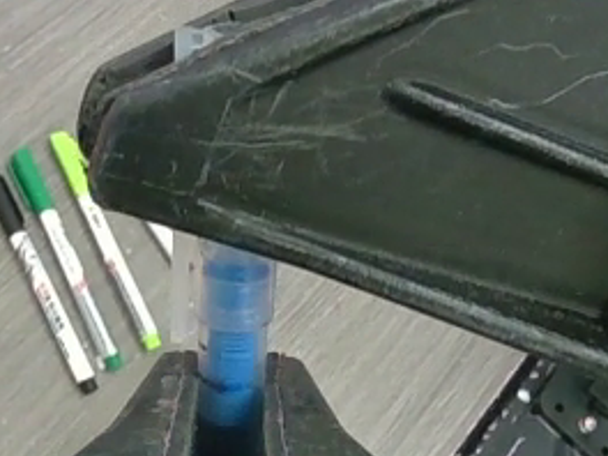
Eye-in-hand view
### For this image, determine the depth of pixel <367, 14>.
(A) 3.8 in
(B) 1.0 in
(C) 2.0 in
A

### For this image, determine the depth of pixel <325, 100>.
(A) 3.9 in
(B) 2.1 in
A

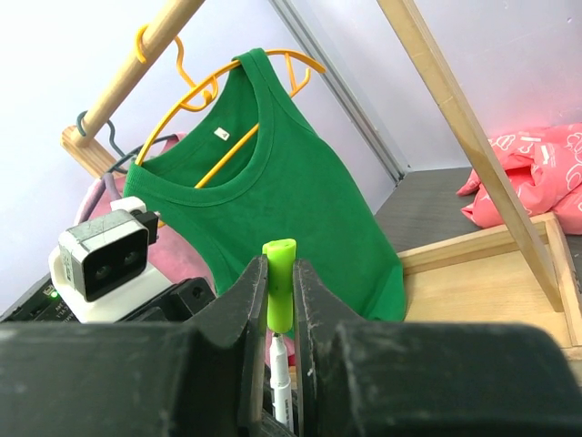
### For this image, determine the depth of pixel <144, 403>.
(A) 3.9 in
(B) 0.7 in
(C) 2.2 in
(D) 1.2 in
D

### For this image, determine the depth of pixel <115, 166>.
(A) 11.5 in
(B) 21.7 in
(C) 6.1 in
B

